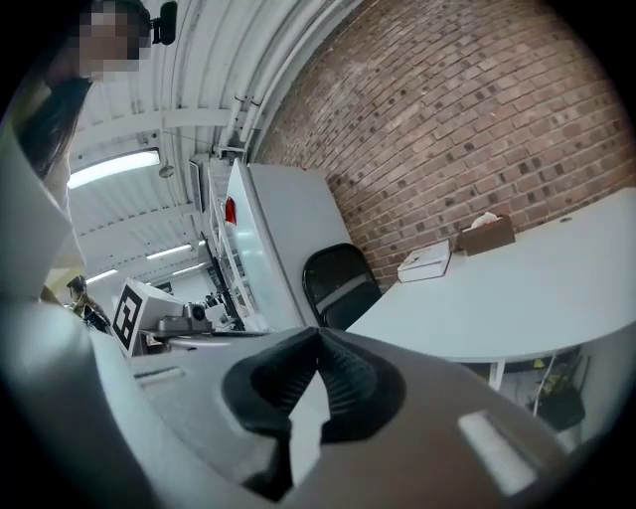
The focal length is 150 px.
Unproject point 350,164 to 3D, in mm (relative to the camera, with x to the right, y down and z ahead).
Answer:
(193, -507, 775)

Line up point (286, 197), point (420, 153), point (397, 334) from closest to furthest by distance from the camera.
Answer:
point (397, 334), point (420, 153), point (286, 197)

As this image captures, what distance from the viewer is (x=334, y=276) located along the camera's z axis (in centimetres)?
76.1

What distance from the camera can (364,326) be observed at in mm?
432

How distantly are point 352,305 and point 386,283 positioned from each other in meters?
0.257

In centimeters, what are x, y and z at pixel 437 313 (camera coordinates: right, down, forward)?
(31.5, 15.7, 31.4)

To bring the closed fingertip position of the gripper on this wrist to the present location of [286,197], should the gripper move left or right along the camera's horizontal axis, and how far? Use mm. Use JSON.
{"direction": "left", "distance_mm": 155}

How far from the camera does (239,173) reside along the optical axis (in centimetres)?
65.6

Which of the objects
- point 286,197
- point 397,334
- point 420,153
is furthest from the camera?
point 286,197

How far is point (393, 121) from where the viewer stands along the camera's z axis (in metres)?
0.531

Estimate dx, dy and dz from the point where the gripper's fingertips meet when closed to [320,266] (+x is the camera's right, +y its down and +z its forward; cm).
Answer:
(2.6, 1.4, 63.1)

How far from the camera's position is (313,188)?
92.1 centimetres

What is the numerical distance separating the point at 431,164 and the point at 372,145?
31.0 cm

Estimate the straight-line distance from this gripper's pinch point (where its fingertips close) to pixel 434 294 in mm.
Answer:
477

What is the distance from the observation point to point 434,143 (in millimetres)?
456

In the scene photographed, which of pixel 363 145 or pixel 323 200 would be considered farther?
pixel 323 200

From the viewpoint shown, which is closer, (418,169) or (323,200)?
(418,169)

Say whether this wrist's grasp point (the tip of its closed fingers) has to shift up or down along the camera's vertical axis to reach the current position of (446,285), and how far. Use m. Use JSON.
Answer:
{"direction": "down", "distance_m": 0.053}

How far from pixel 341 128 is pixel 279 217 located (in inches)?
25.18

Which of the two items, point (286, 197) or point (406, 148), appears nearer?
point (406, 148)

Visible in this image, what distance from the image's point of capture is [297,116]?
910 mm

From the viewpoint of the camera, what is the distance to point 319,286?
2.298ft

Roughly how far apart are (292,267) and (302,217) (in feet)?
0.955

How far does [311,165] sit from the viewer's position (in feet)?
3.205

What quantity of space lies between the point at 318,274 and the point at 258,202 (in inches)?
17.90

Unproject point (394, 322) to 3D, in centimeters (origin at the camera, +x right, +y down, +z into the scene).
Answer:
(22.2, 19.9, 38.0)

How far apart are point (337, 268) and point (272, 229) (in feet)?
1.263
